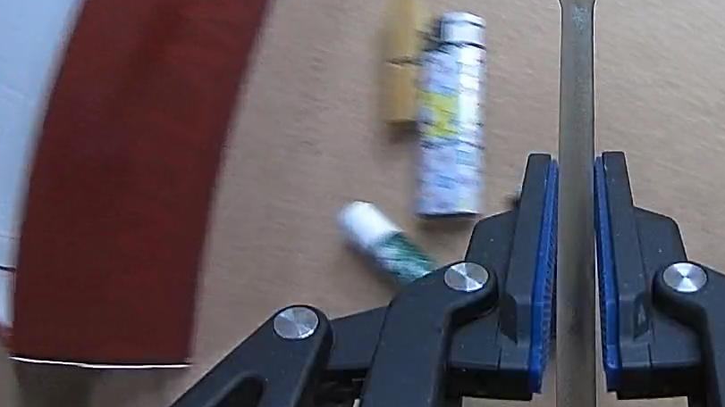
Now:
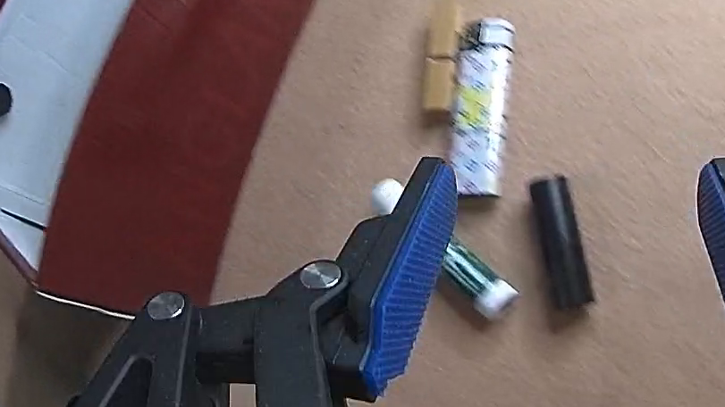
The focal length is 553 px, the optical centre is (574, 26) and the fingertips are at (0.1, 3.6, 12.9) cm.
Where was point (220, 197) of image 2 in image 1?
[188, 229]
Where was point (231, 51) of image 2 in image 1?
[185, 69]
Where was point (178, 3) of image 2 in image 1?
[125, 20]
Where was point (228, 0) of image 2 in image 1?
[177, 13]
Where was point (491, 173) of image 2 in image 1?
[465, 189]
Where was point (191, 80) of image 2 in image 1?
[147, 104]
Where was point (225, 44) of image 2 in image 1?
[178, 61]
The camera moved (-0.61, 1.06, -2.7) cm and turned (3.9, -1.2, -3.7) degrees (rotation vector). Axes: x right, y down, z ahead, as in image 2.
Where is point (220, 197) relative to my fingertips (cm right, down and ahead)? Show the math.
Match in image 1: (188, 229)
Lens distortion: too large to triangulate
Estimated depth ≈ 21.1 cm
Right of the camera ≈ -16.6 cm
Down from the camera ≈ 8.0 cm
Offset = (right, down, depth) - fingertips = (-16.6, 8.0, 21.1) - (0.1, 3.6, 12.9) = (-16.7, 4.4, 8.2) cm
Between the fingers? no
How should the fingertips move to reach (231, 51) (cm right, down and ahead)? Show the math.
Match in image 1: (185, 69)
Lens distortion: too large to triangulate
Estimated depth ≈ 21.9 cm
Right of the camera ≈ -15.8 cm
Down from the camera ≈ 1.1 cm
Offset = (right, down, depth) - fingertips = (-15.8, 1.1, 21.9) - (0.1, 3.6, 12.9) = (-15.9, -2.5, 9.0) cm
Between the fingers? no
